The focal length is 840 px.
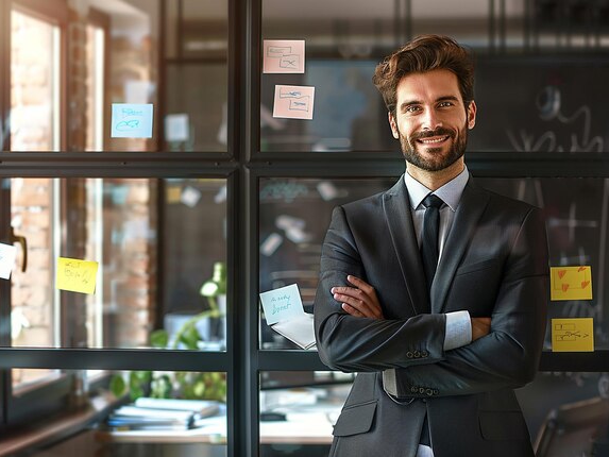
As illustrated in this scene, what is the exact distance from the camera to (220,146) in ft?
18.8

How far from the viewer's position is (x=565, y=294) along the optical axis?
8.21ft

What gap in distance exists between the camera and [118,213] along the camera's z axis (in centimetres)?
550

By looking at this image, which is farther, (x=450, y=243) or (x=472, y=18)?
(x=472, y=18)

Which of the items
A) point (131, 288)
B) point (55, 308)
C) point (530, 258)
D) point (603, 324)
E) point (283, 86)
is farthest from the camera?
point (131, 288)

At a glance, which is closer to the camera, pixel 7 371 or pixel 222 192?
pixel 7 371

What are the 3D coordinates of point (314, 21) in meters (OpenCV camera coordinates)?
(0.03, -0.70, 2.82)

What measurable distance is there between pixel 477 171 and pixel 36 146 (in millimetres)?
2718

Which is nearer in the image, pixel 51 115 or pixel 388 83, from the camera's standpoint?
pixel 388 83

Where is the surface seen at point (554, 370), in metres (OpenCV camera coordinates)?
(0.75, 0.42, 2.51)

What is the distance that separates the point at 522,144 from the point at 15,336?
2448 millimetres

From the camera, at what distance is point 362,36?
120 inches

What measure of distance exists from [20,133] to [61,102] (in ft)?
3.12

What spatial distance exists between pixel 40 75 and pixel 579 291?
10.5 feet

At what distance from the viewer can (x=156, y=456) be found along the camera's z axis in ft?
11.2

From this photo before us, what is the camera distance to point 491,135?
306cm

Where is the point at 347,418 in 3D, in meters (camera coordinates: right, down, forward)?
(0.10, 0.46, 2.04)

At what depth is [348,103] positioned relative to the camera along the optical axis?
18.7 feet

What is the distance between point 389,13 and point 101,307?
3234mm

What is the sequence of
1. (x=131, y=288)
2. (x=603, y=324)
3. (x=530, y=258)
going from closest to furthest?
1. (x=530, y=258)
2. (x=603, y=324)
3. (x=131, y=288)

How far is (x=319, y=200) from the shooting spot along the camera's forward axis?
6.33m

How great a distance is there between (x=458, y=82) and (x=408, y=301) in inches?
21.7

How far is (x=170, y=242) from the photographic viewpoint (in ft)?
20.3
